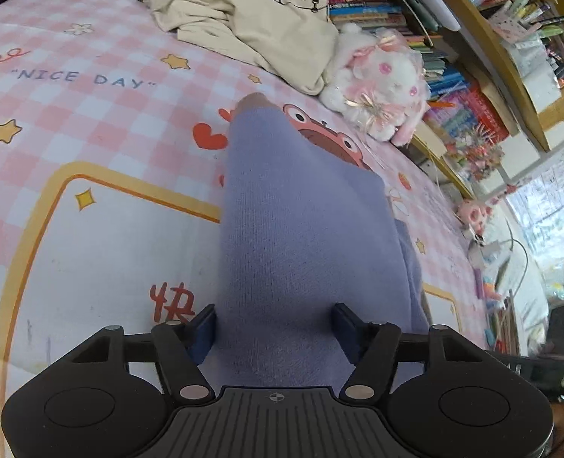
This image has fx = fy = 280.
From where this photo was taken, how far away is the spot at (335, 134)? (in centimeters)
Approximately 38.3 centimeters.
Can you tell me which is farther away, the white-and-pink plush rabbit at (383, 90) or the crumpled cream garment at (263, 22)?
That would be the white-and-pink plush rabbit.
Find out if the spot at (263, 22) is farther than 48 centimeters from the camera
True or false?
False.
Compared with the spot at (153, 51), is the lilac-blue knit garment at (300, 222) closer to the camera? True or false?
True.
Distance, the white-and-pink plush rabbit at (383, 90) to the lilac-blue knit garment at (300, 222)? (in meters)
Just about 0.337 meters.
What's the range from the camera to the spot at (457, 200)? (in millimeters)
Approximately 639 millimeters.
